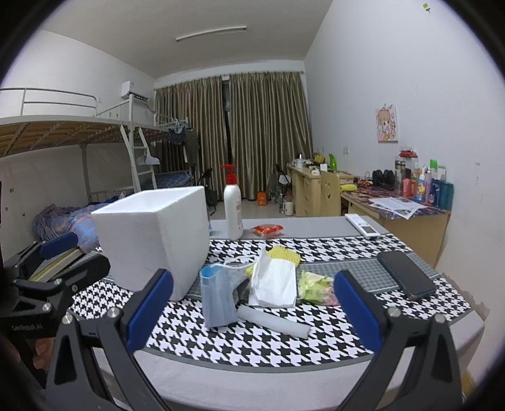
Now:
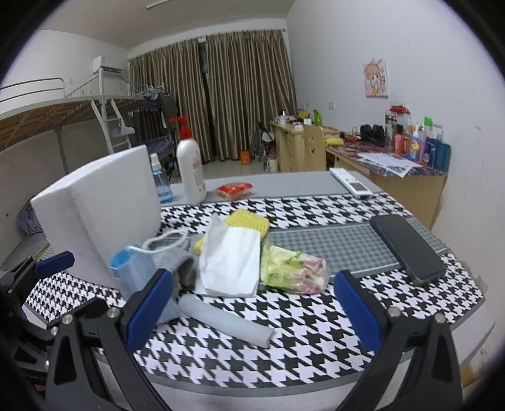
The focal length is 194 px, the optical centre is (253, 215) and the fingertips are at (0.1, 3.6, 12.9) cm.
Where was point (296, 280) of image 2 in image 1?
[324, 294]
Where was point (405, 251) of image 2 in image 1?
[403, 276]
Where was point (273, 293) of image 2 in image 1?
[307, 305]
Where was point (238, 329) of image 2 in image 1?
[284, 327]
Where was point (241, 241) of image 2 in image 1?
[282, 268]
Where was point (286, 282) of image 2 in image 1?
[317, 296]
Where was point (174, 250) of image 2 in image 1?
[236, 272]
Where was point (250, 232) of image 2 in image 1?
[288, 263]
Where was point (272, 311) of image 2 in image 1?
[308, 316]
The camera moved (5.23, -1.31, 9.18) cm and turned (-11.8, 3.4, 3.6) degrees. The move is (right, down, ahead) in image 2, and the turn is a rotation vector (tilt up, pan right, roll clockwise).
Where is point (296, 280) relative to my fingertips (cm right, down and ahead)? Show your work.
Match in image 1: (324, 294)
Lens distortion: too large to triangulate
Depth ≈ 20.1 cm
Right of the camera ≈ 4.7 cm
Down from the camera ≈ 7.1 cm
Offset = (right, down, depth) − fingertips = (4.7, 7.1, 20.1) − (0.1, 3.6, 12.9) = (4.6, 3.5, 7.2) cm
Would closing now pinch that exact spot? no
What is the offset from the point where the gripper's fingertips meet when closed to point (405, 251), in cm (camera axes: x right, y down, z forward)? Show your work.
Match in image 1: (403, 276)
Lens distortion: too large to triangulate
Depth ≈ 21.8 cm
Right of the camera ≈ 22.6 cm
Down from the camera ≈ 5.4 cm
Offset = (right, down, depth) − fingertips = (22.6, 5.4, 21.8) − (0.1, 3.6, 12.9) = (22.5, 1.8, 8.9) cm
Would closing now pinch that exact spot? no
